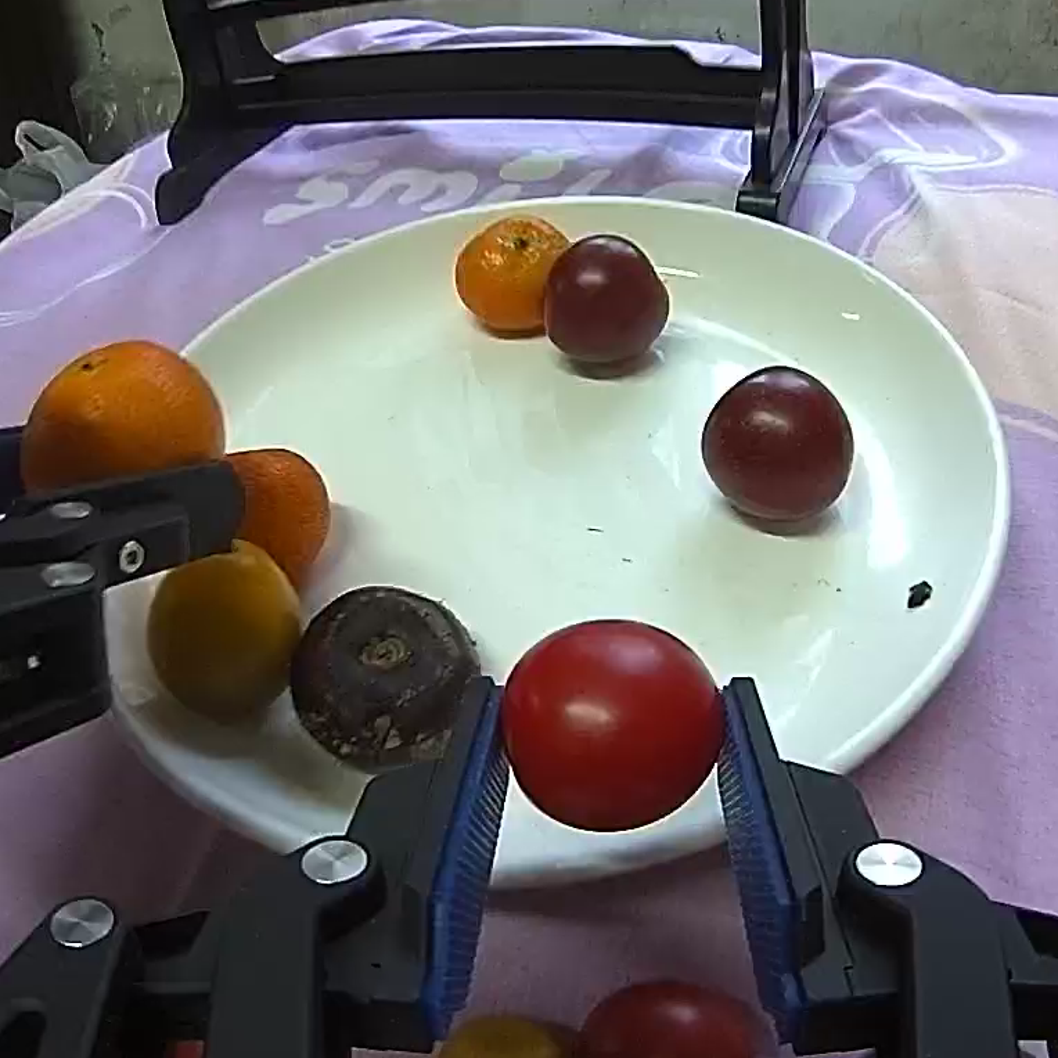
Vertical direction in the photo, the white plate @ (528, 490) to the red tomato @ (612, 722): down.
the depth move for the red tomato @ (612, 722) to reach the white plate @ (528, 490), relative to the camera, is farther
